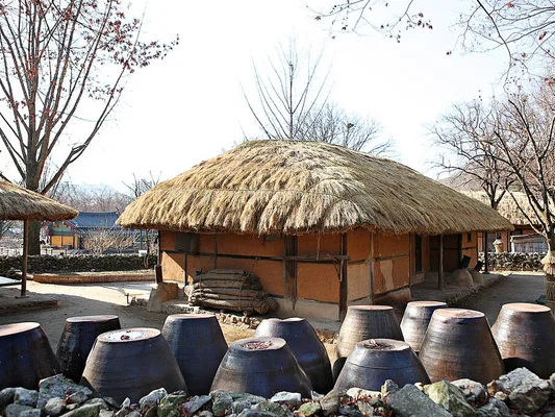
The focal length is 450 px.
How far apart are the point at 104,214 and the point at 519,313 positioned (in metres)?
33.0

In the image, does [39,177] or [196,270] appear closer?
[196,270]

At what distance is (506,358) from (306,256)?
13.1ft

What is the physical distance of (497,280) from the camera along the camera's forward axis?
43.2 feet

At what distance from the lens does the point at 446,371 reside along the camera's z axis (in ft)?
11.3

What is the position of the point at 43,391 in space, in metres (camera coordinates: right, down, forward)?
(-1.41, 1.10, 2.72)

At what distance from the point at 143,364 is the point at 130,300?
7.29 m

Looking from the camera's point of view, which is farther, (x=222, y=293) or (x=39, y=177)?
(x=39, y=177)

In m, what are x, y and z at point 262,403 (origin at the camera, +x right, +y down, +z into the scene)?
(-0.08, 1.11, 2.56)

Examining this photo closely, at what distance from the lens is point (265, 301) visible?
7684mm

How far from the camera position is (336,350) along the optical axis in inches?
163

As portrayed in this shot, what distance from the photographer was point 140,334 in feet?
10.5

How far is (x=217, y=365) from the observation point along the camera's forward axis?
3.58 meters

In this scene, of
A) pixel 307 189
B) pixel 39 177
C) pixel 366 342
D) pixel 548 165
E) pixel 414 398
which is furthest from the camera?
pixel 39 177

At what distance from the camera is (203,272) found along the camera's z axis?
28.5 feet

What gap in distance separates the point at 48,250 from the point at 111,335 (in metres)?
27.0

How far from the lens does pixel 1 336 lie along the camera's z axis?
2916 millimetres

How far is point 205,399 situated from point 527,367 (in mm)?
2712

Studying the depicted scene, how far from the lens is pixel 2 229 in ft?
70.4

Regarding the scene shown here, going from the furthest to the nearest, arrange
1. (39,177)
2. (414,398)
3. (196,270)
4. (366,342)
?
(39,177)
(196,270)
(366,342)
(414,398)

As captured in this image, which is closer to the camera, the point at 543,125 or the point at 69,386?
the point at 69,386

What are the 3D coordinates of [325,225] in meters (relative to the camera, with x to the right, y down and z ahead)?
(0.69, 0.25, 6.52)

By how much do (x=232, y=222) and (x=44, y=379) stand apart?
15.4 ft
